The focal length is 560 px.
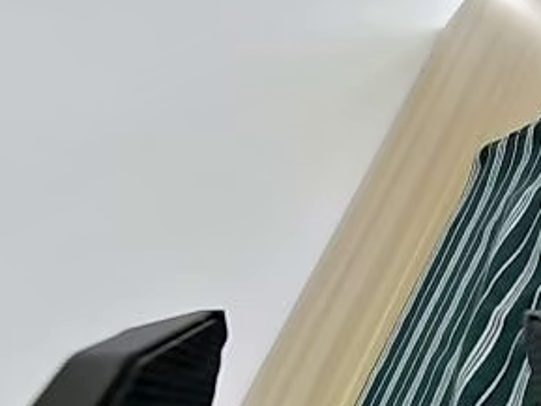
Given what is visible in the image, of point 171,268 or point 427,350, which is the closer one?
point 427,350

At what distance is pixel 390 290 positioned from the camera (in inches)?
18.74

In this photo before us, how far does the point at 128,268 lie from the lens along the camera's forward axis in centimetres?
67.5

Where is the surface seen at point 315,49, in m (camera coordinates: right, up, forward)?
(0.064, 0.211, 0.803)

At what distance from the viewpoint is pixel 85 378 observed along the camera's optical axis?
0.072m

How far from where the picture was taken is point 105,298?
66.1 centimetres

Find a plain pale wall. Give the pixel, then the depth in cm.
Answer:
(40, 57), 72.5 cm

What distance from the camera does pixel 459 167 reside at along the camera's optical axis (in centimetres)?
48.0

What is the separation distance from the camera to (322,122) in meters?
0.778

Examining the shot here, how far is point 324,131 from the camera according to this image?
2.540 feet

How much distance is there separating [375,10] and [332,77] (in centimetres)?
13.3

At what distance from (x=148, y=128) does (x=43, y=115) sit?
110 millimetres

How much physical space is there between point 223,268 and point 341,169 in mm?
208

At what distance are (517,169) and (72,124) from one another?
520 mm

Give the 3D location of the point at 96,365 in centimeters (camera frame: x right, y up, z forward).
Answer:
(-2.1, -2.0, 7.4)

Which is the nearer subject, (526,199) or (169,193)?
(526,199)

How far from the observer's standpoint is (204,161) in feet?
2.388
